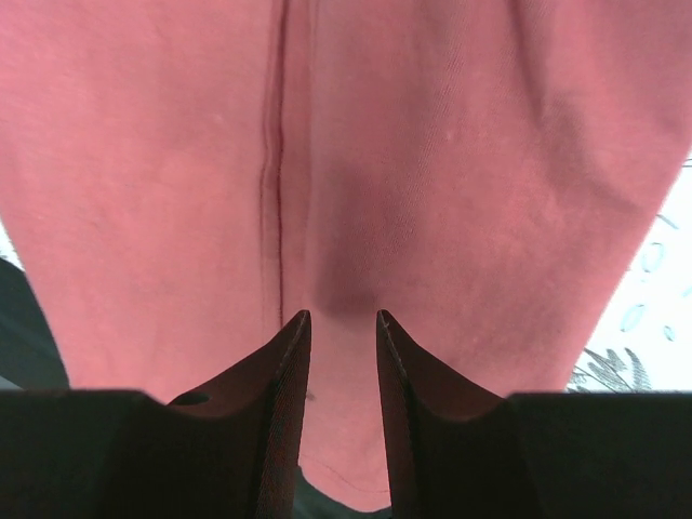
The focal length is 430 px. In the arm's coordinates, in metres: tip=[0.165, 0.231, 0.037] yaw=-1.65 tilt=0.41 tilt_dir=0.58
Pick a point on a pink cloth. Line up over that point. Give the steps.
Pink cloth: pixel (222, 167)
Spot straight below the gripper: (351, 298)
Gap right in the picture ≈ -0.052 m
Gap up in the picture ≈ 0.043 m
Picture right, in the arm's axes = (cos(yaw), sin(yaw)) = (cos(-1.65), sin(-1.65)) = (-0.079, -0.997)
Picture up, in the arm's axes = (-sin(yaw), cos(yaw)) = (0.997, -0.079)
Move = gap right × picture right + gap up × picture up = -0.052 × (-0.079, -0.997) + 0.043 × (0.997, -0.079) = (0.047, 0.048) m
Goal = tip + move = (0.165, 0.231) + (0.047, 0.048) = (0.212, 0.279) m
Distance to move = √(0.047² + 0.048²) = 0.067 m
Lined up to begin with (within 0.02 m)? 0.067 ≥ 0.02, so no
